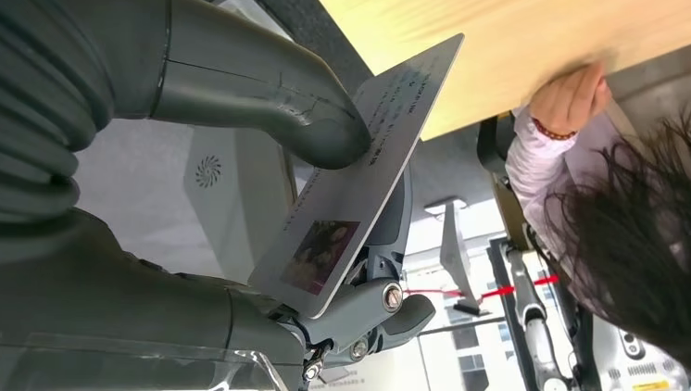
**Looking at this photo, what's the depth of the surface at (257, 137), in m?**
It's roughly 1.171 m from the lens.

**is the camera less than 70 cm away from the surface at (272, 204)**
no

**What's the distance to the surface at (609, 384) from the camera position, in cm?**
141.1 cm from the camera.

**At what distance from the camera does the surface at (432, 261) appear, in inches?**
Close to 210.0 in.

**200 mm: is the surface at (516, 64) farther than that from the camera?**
yes

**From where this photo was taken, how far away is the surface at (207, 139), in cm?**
Roughly 110.3 cm.

